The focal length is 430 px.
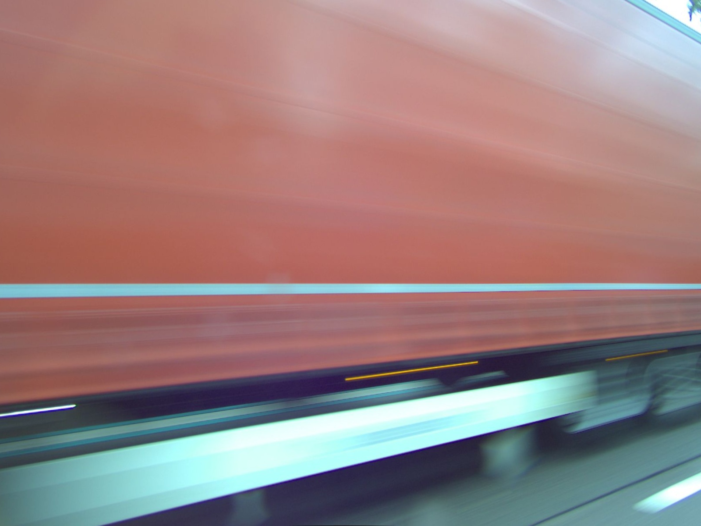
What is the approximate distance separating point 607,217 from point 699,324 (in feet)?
5.89

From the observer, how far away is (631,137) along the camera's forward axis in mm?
4000

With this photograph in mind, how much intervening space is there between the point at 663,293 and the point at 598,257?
115 centimetres

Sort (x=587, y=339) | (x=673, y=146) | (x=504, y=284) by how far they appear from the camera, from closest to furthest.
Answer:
(x=504, y=284) < (x=587, y=339) < (x=673, y=146)

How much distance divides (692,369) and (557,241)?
2738 mm

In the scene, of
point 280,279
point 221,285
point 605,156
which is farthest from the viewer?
point 605,156

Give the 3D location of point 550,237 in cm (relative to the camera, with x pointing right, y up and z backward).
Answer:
(154, 18, -336)

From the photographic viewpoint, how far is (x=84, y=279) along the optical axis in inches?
66.4

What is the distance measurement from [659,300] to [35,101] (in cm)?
486

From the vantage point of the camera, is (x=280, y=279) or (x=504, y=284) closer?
(x=280, y=279)

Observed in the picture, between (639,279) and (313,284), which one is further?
(639,279)

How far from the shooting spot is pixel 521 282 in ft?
10.3

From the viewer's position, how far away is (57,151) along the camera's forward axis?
1.76 m

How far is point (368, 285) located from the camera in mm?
2395

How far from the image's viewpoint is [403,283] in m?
2.55

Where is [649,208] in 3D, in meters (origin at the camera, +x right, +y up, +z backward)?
(2.81, 0.49, -4.11)

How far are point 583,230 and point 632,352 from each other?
4.44 feet

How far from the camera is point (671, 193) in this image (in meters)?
4.34

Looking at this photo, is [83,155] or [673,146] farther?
[673,146]

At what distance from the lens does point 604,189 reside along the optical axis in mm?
3715

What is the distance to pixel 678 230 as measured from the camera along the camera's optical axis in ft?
14.4

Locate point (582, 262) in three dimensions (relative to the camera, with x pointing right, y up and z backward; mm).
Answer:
(1884, 0, -3541)

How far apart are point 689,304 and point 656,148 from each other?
5.06ft
